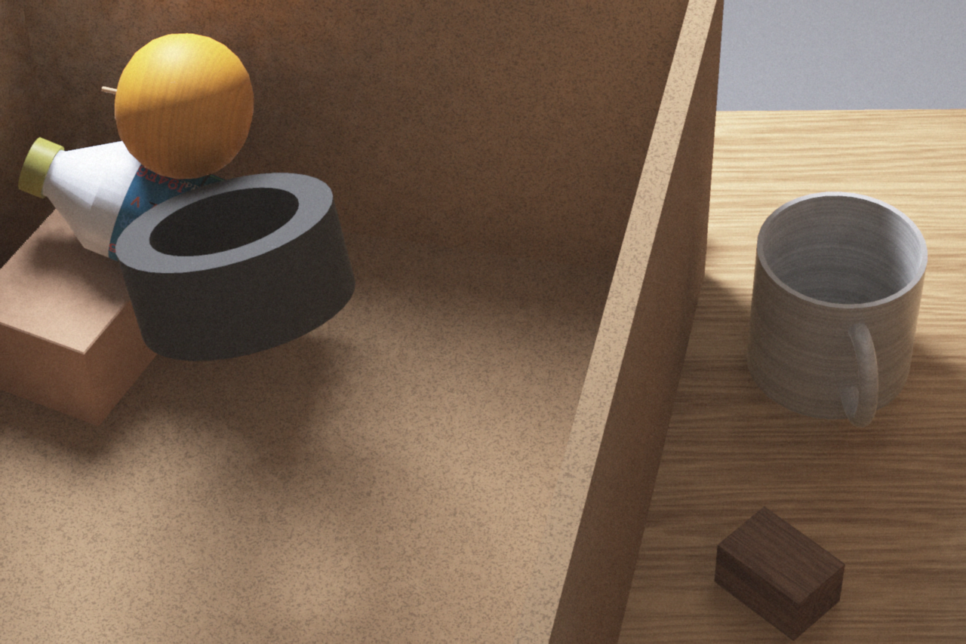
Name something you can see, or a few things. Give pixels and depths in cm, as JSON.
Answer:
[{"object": "box", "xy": [67, 326], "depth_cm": 121.3}, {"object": "block", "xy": [779, 573], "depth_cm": 112.8}]

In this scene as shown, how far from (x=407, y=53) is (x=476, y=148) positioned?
7.1cm

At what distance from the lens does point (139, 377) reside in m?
1.265

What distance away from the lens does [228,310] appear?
109.5 centimetres

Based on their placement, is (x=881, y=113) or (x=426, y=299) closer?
(x=426, y=299)

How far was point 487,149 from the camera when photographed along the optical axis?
50.16 inches

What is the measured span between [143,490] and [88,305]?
0.103 meters

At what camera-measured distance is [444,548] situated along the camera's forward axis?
1.177 meters

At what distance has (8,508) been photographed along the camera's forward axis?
1.200m

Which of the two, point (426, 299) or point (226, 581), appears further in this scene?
point (426, 299)

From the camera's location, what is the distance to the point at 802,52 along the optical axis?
278.5 cm

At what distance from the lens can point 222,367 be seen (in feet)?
4.165

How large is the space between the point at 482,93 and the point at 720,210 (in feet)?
0.616

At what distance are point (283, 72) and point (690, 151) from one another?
0.259m

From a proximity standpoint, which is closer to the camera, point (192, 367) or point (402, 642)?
point (402, 642)

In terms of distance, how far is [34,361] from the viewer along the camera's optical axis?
4.021 ft

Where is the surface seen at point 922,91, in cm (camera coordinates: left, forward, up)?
(-52.0, 272.9, 27.3)

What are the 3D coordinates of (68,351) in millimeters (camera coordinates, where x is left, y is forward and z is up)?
(217, 1204, -15)
